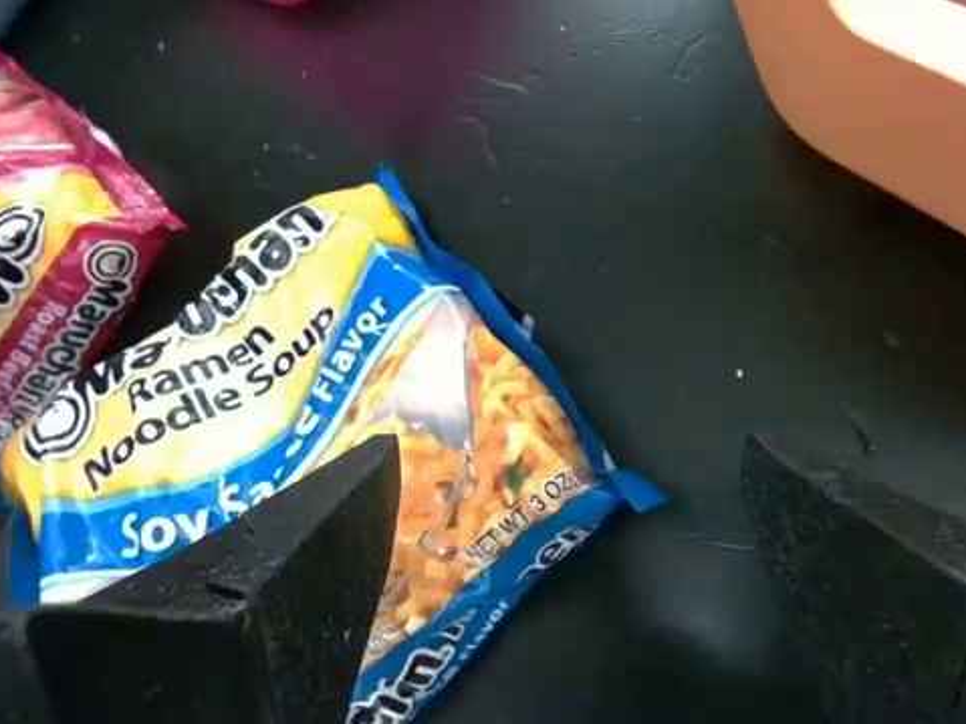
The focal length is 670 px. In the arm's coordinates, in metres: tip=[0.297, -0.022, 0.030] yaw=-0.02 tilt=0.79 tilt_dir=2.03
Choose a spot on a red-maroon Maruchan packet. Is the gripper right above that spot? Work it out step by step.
Red-maroon Maruchan packet: at (25, 226)
Going straight down, the gripper lands at: (649, 495)
Error right in the picture: about -0.160 m
Error up in the picture: about 0.076 m
Picture right, in the arm's axes = (cos(yaw), sin(yaw)) = (cos(-0.02), sin(-0.02)) = (1.000, -0.020)
Picture up, in the arm's axes = (-sin(yaw), cos(yaw)) = (0.020, 1.000)
Move = error right * picture right + error up * picture up = -0.160 * (1.000, -0.020) + 0.076 * (0.020, 1.000) = (-0.158, 0.079) m
New position = tip + move = (0.297, -0.022) + (-0.158, 0.079) = (0.139, 0.057) m
Length of the move = sqrt((-0.158)^2 + 0.079^2) = 0.177 m
Lined up (within 0.02 m)? 0.177 >= 0.02, so no
